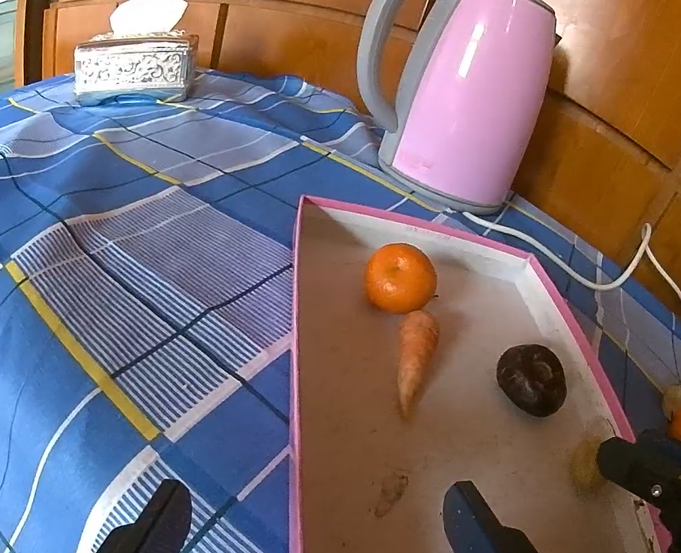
| the spot at (x=329, y=127) range from camera | 505 mm |
| the spot at (x=205, y=91) z distance from camera | 557 mm |
| closest to lens, the spot at (x=521, y=435) or the spot at (x=3, y=475) | the spot at (x=3, y=475) |
